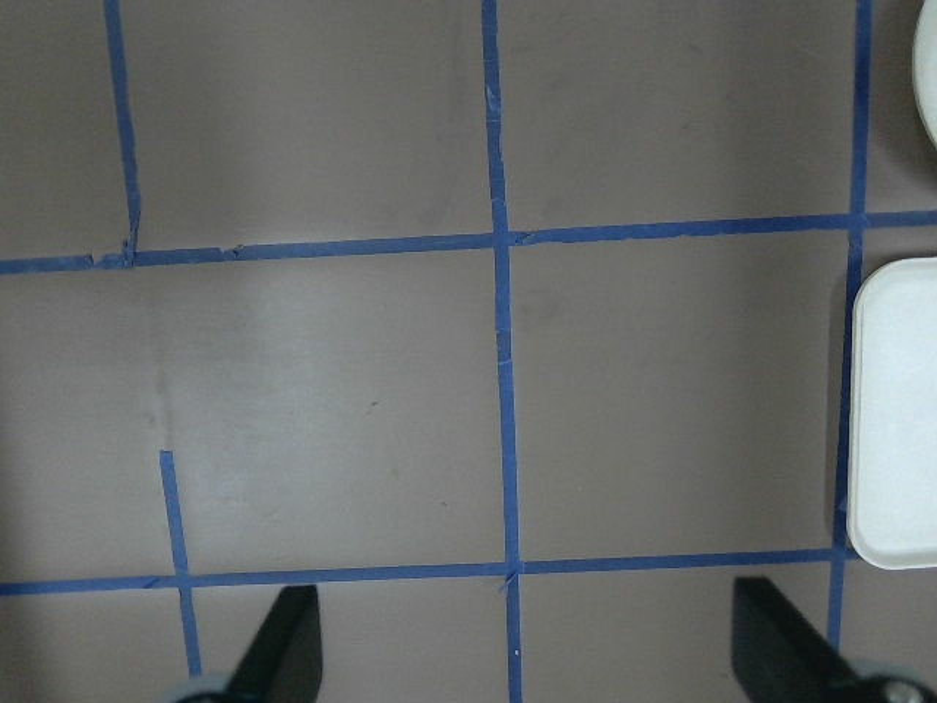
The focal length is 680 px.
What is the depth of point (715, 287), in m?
0.465
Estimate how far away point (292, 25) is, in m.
0.439
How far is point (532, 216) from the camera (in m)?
0.459
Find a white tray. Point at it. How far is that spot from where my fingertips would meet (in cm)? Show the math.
Where the fingertips would meet: pixel (521, 596), depth ≈ 16.0 cm
White tray: pixel (893, 438), depth ≈ 48.0 cm
Ahead = object depth − fingertip depth = 48.0 − 16.0 = 32.0 cm
Right of the fingertips ≈ 28.7 cm
Down from the fingertips ≈ 0.4 cm
Total distance = √(ahead² + right² + down²) = √(32.0² + 28.7² + 0.4²) = 43.0 cm
